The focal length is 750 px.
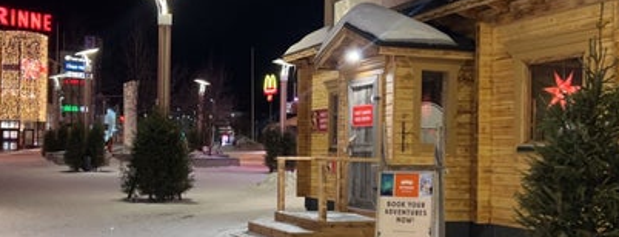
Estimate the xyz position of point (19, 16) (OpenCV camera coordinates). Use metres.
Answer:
(-29.45, -10.45, 74.07)

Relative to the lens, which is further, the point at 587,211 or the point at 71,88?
the point at 71,88

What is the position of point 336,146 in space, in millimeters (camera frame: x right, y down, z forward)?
(462, 501, 13255)

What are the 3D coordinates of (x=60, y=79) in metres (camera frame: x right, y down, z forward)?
(-18.61, -2.97, 54.83)

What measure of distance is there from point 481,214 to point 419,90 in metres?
1.89

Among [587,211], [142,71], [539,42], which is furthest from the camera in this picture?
[142,71]

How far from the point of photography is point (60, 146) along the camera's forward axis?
43565 millimetres

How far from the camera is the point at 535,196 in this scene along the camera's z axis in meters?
4.82

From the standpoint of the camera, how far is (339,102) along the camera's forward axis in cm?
1236

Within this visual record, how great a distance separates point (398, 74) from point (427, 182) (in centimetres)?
284

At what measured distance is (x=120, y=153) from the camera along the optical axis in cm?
4114

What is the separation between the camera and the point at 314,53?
13899mm

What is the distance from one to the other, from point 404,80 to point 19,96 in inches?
2496

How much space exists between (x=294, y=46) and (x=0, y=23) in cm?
6604

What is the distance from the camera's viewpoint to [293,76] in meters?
63.6

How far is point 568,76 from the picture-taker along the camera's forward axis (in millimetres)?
9615

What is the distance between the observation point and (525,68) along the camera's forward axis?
392 inches

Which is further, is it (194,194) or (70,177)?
(70,177)

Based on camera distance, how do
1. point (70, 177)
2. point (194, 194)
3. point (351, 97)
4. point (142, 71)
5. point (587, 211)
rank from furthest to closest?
point (142, 71) → point (70, 177) → point (194, 194) → point (351, 97) → point (587, 211)

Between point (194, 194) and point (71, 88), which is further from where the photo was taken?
point (71, 88)

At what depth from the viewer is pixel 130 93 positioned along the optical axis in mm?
39253

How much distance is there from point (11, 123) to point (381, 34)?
67.1 metres

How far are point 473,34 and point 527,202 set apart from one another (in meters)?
6.41
